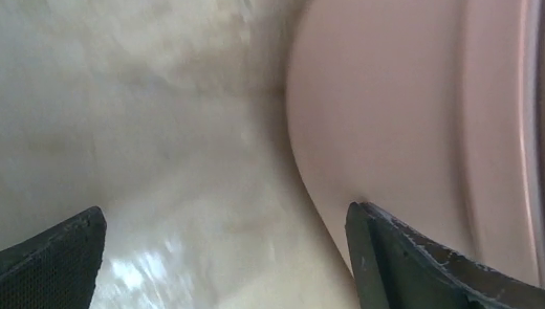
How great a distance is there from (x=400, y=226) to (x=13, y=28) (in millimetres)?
124

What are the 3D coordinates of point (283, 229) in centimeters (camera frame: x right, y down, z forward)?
(0.5, 3.5, 21.3)

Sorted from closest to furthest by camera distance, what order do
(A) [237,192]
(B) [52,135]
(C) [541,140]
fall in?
(C) [541,140], (B) [52,135], (A) [237,192]

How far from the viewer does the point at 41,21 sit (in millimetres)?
133

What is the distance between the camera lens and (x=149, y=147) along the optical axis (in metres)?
0.162

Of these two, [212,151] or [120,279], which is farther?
[212,151]

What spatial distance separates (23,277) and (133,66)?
0.286ft

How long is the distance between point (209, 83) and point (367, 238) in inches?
3.56

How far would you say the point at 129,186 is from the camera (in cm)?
15.7

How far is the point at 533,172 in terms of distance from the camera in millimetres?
110

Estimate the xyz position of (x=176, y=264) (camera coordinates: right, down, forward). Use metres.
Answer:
(-0.037, 0.042, 0.172)

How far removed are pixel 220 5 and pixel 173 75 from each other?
38mm

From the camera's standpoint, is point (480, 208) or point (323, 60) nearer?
point (480, 208)

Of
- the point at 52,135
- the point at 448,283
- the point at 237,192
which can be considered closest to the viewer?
the point at 448,283

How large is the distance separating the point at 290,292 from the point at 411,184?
104mm

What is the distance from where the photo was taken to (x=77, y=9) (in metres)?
0.141

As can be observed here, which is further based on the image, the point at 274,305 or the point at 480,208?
the point at 274,305

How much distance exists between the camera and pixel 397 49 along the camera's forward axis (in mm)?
140

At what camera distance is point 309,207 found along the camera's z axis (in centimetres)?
22.6

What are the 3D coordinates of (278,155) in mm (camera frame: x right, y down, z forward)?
(2, 0, 209)

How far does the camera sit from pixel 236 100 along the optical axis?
0.622 feet

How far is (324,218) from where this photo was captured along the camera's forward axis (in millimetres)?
187
